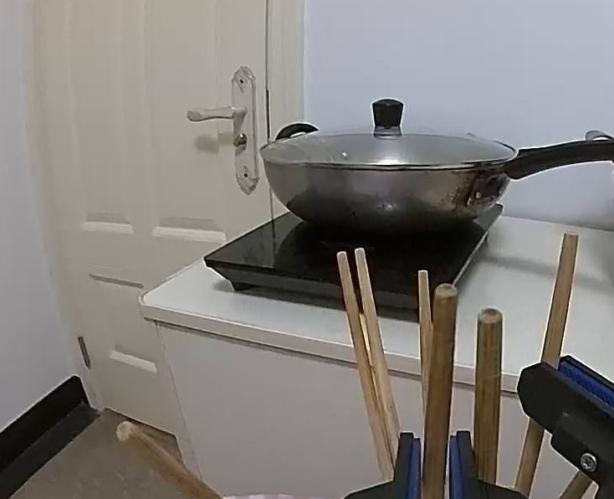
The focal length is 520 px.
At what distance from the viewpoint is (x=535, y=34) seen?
709 mm

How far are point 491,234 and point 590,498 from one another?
43.2cm

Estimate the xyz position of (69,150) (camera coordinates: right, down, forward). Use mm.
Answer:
(-675, -286, 1323)

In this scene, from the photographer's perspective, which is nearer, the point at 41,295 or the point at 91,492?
the point at 91,492

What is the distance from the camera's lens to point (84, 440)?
150.2 cm

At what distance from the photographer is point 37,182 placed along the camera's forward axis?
4.702 ft

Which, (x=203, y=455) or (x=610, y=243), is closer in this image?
(x=203, y=455)

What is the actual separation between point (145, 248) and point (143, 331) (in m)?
0.26

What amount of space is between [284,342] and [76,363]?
1.41m

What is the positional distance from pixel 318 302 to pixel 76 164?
1064mm

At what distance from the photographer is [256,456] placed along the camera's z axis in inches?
22.50

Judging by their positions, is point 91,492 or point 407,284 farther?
point 91,492

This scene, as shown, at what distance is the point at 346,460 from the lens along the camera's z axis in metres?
0.50

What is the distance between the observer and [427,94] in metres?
0.83

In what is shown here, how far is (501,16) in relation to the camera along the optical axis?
72.7cm

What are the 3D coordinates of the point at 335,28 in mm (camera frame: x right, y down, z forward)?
(32, -396, 871)

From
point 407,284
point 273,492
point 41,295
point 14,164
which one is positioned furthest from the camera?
point 41,295

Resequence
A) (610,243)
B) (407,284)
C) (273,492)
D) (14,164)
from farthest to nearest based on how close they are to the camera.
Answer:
(14,164) > (610,243) > (273,492) > (407,284)

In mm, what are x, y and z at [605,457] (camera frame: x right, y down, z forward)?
(73, 51, 105)

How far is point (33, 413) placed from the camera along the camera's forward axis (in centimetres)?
148.3

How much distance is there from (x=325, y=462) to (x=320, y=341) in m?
0.15

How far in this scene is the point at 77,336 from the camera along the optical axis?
1574mm

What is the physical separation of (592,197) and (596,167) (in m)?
0.05
